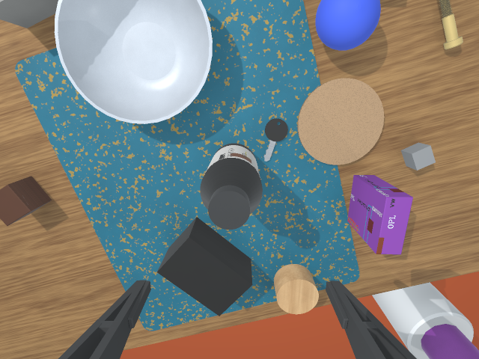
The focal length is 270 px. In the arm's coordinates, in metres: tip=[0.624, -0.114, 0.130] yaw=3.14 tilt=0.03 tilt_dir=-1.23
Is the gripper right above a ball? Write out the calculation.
Ball: at (346, 22)
Spot straight below the gripper: (239, 201)
Gap right in the image ≈ 0.091 m
Gap up in the image ≈ 0.133 m
Image right, in the arm's axes = (cos(yaw), sin(yaw)) = (cos(3.14), sin(3.14)) = (-1.000, 0.002)
Image up, in the arm's axes = (-sin(yaw), cos(yaw)) = (-0.002, -1.000)
Move = gap right × image right + gap up × image up = 0.091 × (-1.000, 0.002) + 0.133 × (-0.002, -1.000) = (-0.091, -0.133) m
Goal = tip + move = (0.624, -0.114) + (-0.091, -0.133) = (0.533, -0.247) m
Distance to move = √((-0.091)² + (-0.133)²) = 0.161 m
Lined up (within 0.02 m)? 0.161 ≥ 0.02, so no
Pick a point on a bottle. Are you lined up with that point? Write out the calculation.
Bottle: at (231, 186)
Spot straight below the gripper: (239, 201)
Gap right in the image ≈ -0.006 m
Gap up in the image ≈ 0.008 m
Image right, in the arm's axes = (cos(yaw), sin(yaw)) = (cos(3.14), sin(3.14)) = (-1.000, 0.002)
Image up, in the arm's axes = (-sin(yaw), cos(yaw)) = (-0.002, -1.000)
Move = gap right × image right + gap up × image up = -0.006 × (-1.000, 0.002) + 0.008 × (-0.002, -1.000) = (0.006, -0.008) m
Goal = tip + move = (0.624, -0.114) + (0.006, -0.008) = (0.630, -0.122) m
Distance to move = √(0.006² + (-0.008)²) = 0.010 m
Lined up (within 0.02 m)? 0.010 < 0.02, so yes
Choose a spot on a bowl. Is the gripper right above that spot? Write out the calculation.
Bowl: at (135, 54)
Spot straight below the gripper: (239, 201)
Gap right in the image ≈ -0.112 m
Gap up in the image ≈ 0.114 m
Image right, in the arm's axes = (cos(yaw), sin(yaw)) = (cos(3.14), sin(3.14)) = (-1.000, 0.002)
Image up, in the arm's axes = (-sin(yaw), cos(yaw)) = (-0.002, -1.000)
Move = gap right × image right + gap up × image up = -0.112 × (-1.000, 0.002) + 0.114 × (-0.002, -1.000) = (0.112, -0.114) m
Goal = tip + move = (0.624, -0.114) + (0.112, -0.114) = (0.736, -0.228) m
Distance to move = √(0.112² + (-0.114)²) = 0.160 m
Lined up (within 0.02 m)? 0.160 ≥ 0.02, so no
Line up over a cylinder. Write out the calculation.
Cylinder: at (296, 289)
Spot straight below the gripper: (239, 201)
Gap right in the image ≈ 0.070 m
Gap up in the image ≈ -0.158 m
Image right, in the arm's axes = (cos(yaw), sin(yaw)) = (cos(3.14), sin(3.14)) = (-1.000, 0.002)
Image up, in the arm's axes = (-sin(yaw), cos(yaw)) = (-0.002, -1.000)
Move = gap right × image right + gap up × image up = 0.070 × (-1.000, 0.002) + (-0.158) × (-0.002, -1.000) = (-0.070, 0.158) m
Goal = tip + move = (0.624, -0.114) + (-0.070, 0.158) = (0.554, 0.044) m
Distance to move = √((-0.070)² + 0.158²) = 0.173 m
Lined up before the move (within 0.02 m)? 0.173 ≥ 0.02, so no
